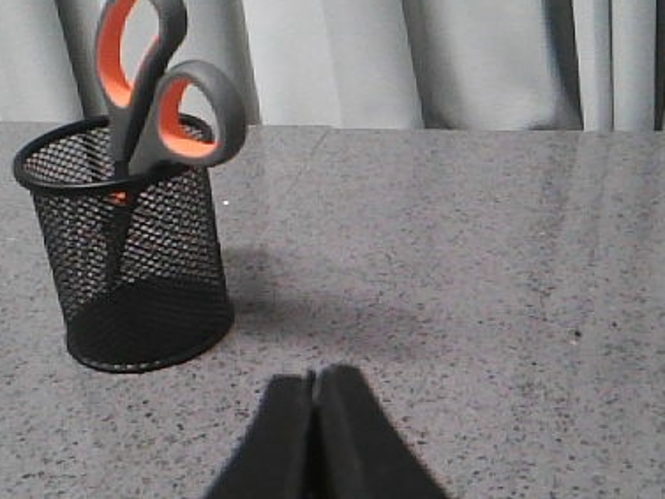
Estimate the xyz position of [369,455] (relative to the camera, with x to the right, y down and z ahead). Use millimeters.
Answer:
(4, 21, 90)

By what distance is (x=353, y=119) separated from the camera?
66.3cm

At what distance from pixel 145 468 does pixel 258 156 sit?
0.312 meters

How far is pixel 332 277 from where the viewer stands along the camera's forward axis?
1.507ft

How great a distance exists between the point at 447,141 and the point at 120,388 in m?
0.314

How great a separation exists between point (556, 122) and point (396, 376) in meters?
0.352

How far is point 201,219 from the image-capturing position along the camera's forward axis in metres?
0.392

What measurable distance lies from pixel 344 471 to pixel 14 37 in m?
0.687

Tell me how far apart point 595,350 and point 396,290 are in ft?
0.339

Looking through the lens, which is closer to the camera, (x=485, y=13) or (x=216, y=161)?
(x=216, y=161)

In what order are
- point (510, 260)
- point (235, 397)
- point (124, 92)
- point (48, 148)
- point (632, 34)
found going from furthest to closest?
point (632, 34)
point (510, 260)
point (48, 148)
point (235, 397)
point (124, 92)

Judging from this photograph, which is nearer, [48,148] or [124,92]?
[124,92]

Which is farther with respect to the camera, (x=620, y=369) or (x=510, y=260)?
(x=510, y=260)

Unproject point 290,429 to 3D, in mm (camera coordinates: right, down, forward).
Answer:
(-5, 20, 95)

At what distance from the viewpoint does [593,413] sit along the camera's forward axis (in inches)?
13.75

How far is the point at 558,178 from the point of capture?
54.3cm

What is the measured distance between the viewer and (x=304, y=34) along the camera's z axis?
64.1 cm

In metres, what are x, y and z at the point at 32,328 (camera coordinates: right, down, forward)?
(-0.151, 0.040, 0.437)

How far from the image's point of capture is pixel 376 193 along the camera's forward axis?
0.547 meters

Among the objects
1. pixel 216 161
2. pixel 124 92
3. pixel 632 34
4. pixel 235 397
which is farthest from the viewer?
pixel 632 34

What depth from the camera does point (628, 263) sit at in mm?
448

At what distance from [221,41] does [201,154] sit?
0.378m

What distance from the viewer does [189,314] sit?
40.1cm
